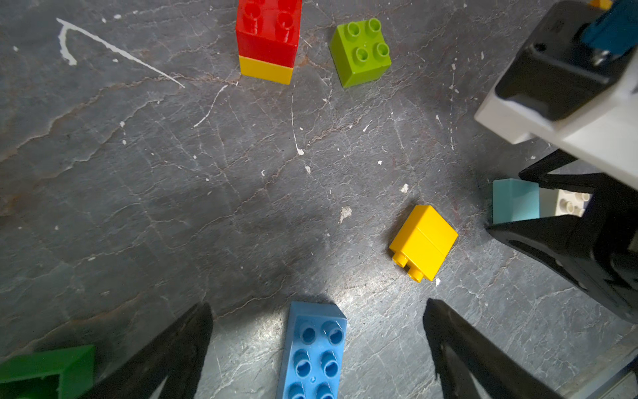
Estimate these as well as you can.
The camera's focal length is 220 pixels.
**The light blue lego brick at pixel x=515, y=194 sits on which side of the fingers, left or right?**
right

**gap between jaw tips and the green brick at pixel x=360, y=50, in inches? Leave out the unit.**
5.8

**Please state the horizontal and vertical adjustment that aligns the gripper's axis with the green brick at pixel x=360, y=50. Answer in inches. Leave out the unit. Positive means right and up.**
(1.1, 3.9)

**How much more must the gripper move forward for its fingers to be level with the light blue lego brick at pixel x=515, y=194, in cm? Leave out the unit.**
9.7

